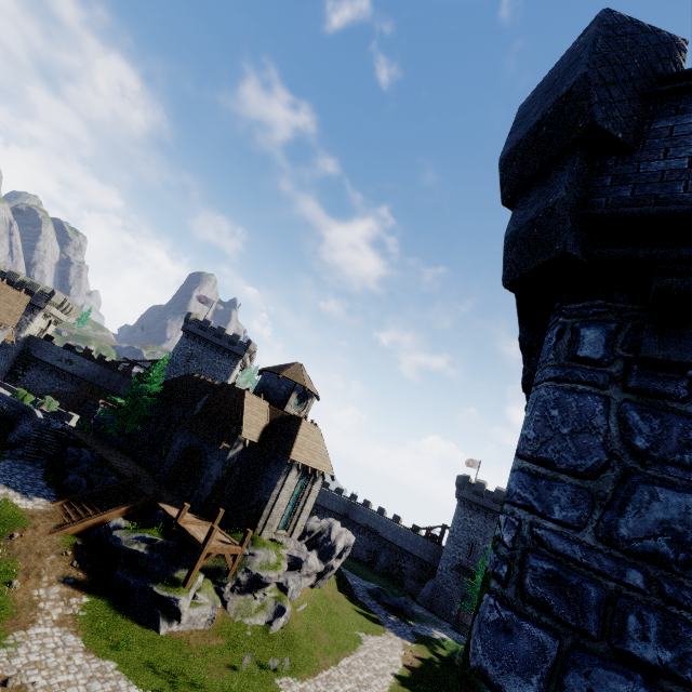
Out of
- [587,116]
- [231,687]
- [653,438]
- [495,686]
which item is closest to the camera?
[495,686]

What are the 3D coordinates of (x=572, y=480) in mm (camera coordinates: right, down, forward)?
(1862, 1106, 2844)

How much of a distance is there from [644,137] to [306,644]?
28.7 meters

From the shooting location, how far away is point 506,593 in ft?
9.01

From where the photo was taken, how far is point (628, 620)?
7.70ft

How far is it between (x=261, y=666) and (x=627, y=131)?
25354 millimetres

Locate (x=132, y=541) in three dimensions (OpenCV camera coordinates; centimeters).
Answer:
(-1182, 1081, 1916)

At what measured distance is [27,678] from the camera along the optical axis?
12.2 meters

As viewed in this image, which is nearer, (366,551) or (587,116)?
(587,116)

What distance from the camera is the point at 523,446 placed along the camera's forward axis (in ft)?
10.9

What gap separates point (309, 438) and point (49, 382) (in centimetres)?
4472

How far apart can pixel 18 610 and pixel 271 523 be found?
13986 millimetres

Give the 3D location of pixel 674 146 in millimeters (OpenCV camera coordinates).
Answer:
(3158, -1920, 3330)

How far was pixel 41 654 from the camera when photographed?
1333 centimetres

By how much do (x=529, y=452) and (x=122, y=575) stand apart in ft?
74.7

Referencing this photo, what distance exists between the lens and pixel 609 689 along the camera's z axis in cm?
224

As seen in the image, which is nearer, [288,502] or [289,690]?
[289,690]

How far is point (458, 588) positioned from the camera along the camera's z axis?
44031 millimetres

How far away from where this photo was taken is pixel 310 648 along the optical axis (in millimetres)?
22016

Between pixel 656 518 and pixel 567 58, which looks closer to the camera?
pixel 656 518

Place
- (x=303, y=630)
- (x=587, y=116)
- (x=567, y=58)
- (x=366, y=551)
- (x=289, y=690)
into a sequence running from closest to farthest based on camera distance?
(x=587, y=116)
(x=567, y=58)
(x=289, y=690)
(x=303, y=630)
(x=366, y=551)

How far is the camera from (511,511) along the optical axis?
3.02m

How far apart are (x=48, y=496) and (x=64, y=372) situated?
37.0m
